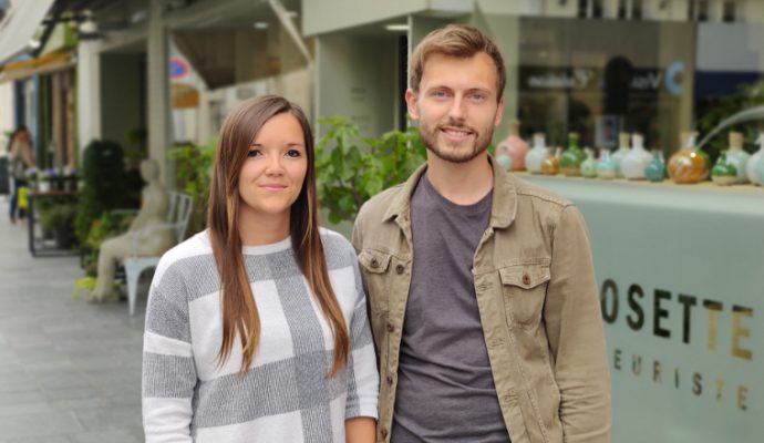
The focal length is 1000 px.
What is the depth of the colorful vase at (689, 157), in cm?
477.3
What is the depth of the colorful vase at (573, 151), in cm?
575.4
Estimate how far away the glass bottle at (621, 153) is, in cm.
531.2
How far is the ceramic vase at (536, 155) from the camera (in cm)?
602.7
